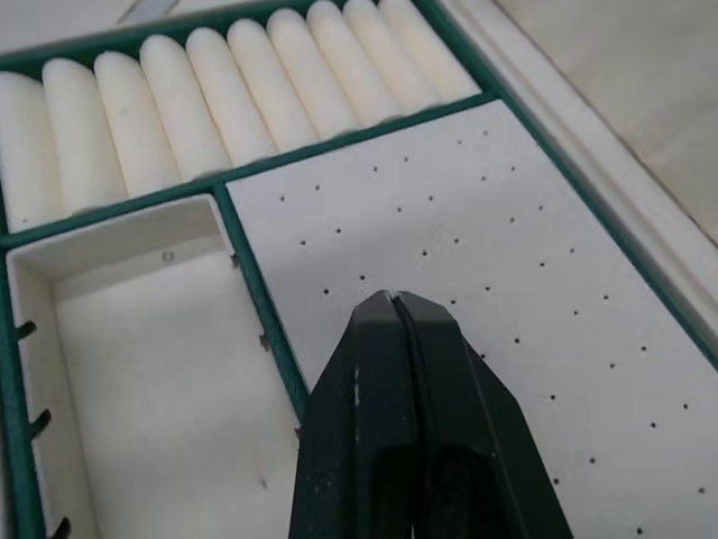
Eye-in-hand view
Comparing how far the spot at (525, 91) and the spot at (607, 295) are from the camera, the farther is the spot at (525, 91).
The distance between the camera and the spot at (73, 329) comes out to 0.102 m.
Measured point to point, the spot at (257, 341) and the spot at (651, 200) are 0.113 m apart.
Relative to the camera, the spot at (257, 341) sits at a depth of 0.102 m.
